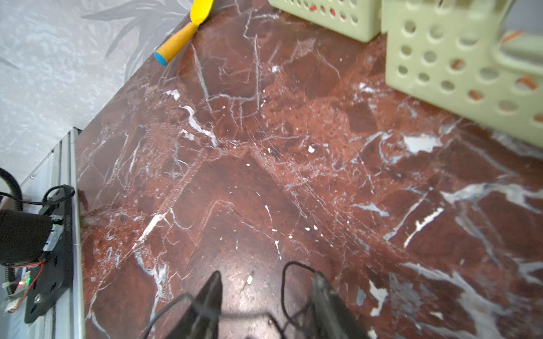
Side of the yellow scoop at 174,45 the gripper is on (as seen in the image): right
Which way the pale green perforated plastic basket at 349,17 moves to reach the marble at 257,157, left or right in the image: left.
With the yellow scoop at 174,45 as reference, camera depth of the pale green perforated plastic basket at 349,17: closer.
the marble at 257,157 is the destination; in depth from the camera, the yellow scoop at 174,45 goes closer
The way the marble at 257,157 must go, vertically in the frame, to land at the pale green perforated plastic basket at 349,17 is up.
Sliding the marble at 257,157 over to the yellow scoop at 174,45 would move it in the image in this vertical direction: up.
